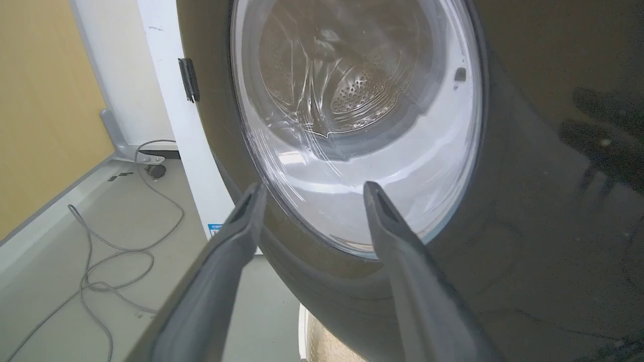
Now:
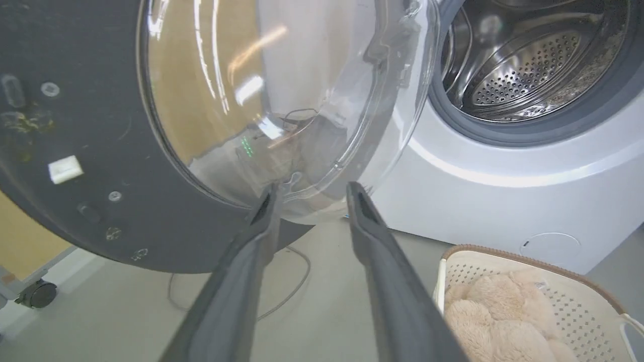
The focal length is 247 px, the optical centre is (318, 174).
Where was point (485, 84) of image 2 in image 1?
[338, 93]
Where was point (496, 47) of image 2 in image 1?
[337, 61]
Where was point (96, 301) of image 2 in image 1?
out of view
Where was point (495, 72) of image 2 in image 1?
[343, 82]
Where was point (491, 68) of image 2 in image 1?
[339, 78]
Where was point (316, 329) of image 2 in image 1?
out of view
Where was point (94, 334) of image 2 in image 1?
out of view
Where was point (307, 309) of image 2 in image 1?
out of view
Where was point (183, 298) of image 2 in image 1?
out of view
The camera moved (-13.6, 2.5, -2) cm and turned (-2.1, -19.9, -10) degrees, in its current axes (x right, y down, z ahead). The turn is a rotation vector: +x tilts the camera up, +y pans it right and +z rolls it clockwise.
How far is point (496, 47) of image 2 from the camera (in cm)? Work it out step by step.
Match in image 1: (337, 61)
Lens distortion: too large to triangulate
Estimated depth: about 66.5 cm
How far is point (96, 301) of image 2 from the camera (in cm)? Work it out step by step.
Match in image 1: out of view, so can't triangulate
Estimated depth: about 57.4 cm
